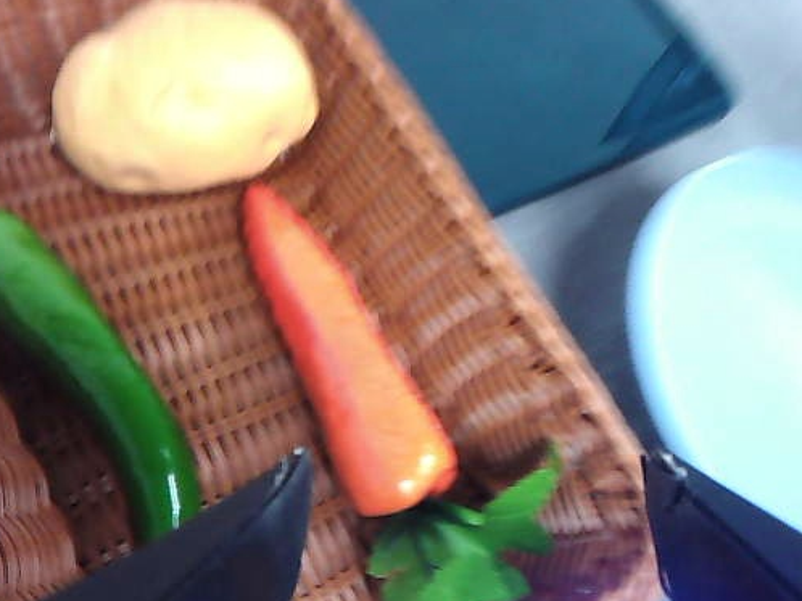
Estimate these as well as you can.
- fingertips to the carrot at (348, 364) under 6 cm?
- no
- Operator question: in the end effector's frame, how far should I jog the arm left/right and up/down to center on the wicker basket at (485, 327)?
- right: 0.2 cm; down: 2.4 cm
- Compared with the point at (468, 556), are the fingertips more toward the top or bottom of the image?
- top
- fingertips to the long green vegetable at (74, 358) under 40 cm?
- yes
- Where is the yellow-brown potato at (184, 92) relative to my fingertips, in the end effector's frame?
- left: 9.9 cm; up: 5.9 cm; forward: 14.3 cm
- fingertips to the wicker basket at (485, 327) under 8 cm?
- no
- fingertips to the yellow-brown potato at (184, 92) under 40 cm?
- yes
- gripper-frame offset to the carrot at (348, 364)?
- left: 4.5 cm; down: 2.8 cm; forward: 11.5 cm
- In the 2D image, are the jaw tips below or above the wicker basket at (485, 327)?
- below
